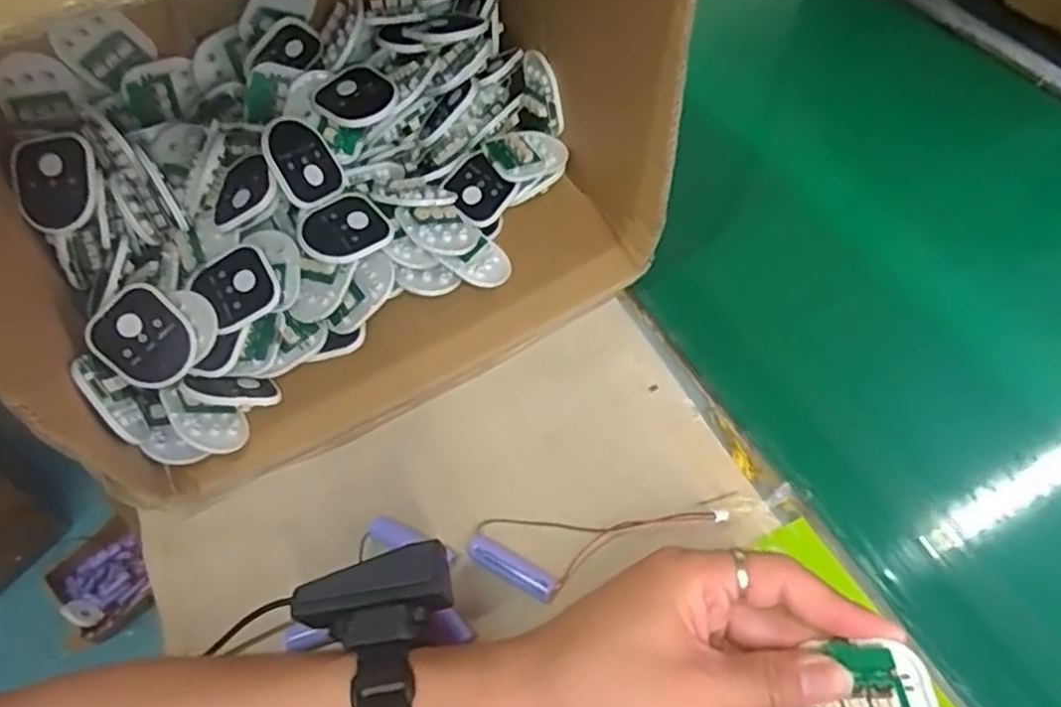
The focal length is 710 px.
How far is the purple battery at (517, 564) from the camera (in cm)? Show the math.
Opposite edges: (468, 542), (555, 593)
Actual size ≈ 5.4 cm
Size in pixels = √((555 − 468)² + (593 − 542)²) = 101 px
Distance = focal length × actual size ÷ size in pixels = 710 × 5.4 ÷ 101 = 38.0 cm
